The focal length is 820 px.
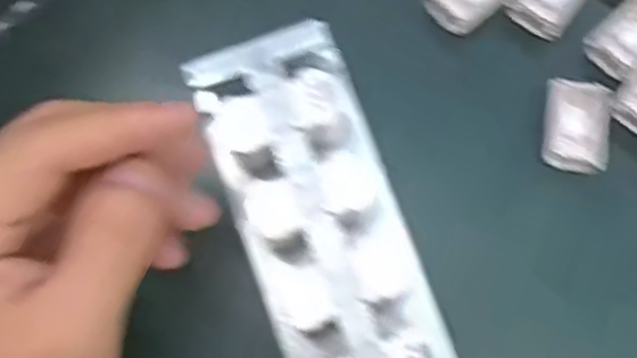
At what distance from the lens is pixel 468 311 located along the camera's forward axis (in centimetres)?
35.9

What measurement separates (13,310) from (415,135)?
0.180 m

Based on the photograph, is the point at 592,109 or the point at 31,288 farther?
the point at 592,109

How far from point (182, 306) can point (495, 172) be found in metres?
0.152

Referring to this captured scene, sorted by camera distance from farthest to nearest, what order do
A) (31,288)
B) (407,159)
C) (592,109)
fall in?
(407,159)
(592,109)
(31,288)

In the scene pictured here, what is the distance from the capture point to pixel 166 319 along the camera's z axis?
14.89 inches

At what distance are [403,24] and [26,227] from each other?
0.179 m

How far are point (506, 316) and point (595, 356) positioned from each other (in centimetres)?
4.1

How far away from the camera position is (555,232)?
35.4cm

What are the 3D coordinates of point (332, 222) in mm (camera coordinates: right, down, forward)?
(6, 15, 294)

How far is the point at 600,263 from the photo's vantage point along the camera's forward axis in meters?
0.348

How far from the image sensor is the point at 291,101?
300 mm

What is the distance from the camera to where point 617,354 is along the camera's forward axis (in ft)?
1.119

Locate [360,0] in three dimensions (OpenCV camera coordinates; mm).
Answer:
(19, -78, 357)

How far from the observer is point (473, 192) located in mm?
359

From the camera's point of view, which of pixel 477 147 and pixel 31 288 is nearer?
pixel 31 288

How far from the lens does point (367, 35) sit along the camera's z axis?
0.356m

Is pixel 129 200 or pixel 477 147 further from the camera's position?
pixel 477 147

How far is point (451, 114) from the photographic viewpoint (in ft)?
1.175

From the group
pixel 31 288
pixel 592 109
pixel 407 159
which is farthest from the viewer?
pixel 407 159

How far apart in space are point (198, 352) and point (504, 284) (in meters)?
0.140

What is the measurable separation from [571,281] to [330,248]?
0.408ft

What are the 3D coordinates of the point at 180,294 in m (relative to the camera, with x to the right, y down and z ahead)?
(-0.060, 0.051, 0.379)
